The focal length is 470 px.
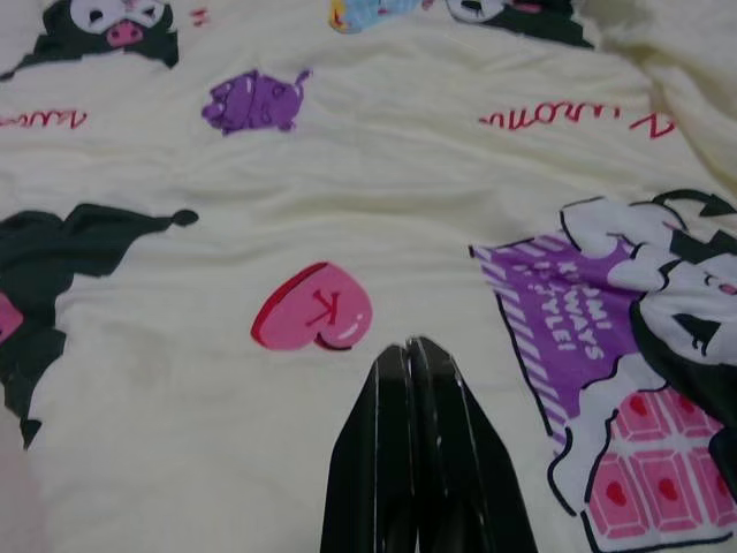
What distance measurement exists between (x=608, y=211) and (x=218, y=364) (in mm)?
262

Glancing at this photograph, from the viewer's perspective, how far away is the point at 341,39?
19.12 inches

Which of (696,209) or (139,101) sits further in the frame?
(139,101)

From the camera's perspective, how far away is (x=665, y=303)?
25.3cm

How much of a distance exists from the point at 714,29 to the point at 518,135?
0.595 feet

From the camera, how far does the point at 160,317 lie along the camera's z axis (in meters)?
0.294

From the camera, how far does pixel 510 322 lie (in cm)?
26.6

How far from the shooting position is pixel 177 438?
23.9cm

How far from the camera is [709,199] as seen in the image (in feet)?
1.007

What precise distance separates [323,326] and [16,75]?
53.1 centimetres

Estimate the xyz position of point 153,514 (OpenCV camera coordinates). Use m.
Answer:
(-0.104, 0.113, 0.216)

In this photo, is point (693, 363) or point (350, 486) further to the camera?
point (693, 363)

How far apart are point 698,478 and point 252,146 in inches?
15.29

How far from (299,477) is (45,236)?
0.263 meters

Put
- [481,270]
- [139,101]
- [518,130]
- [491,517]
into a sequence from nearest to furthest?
[491,517], [481,270], [518,130], [139,101]

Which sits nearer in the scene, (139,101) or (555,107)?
(555,107)

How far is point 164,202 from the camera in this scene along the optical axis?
36.7 cm

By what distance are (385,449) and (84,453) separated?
0.771 ft

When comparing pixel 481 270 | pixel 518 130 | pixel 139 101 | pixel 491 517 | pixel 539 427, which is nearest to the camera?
pixel 491 517

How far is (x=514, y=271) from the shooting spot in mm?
287

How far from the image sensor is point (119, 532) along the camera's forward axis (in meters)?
0.213

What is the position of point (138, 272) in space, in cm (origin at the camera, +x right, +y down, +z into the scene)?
(-16.2, -0.1, 31.7)

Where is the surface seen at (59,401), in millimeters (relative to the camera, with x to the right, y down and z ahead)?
(-178, 71, 259)
